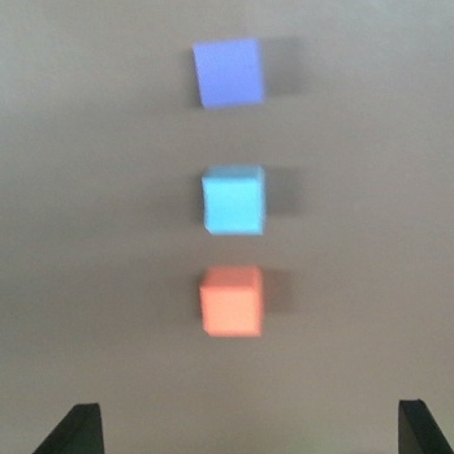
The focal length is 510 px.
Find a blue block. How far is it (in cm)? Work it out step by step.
Pixel: (230, 73)
Edges: (197, 76), (262, 69)
Apparent size = sqrt((262 - 197)^2 + (76 - 69)^2) = 65 px
Physical size: about 6.5 cm
Distance from the camera = focal length * physical size / apparent size = 510 * 6.5 / 65 = 51.0 cm
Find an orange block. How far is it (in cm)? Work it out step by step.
Pixel: (230, 289)
Edges: (231, 267), (231, 336)
Apparent size = 336 - 267 = 69 px
Physical size: about 8.4 cm
Distance from the camera = focal length * physical size / apparent size = 510 * 8.4 / 69 = 62.1 cm
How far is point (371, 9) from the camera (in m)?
0.526
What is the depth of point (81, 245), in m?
0.639
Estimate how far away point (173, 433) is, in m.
0.747
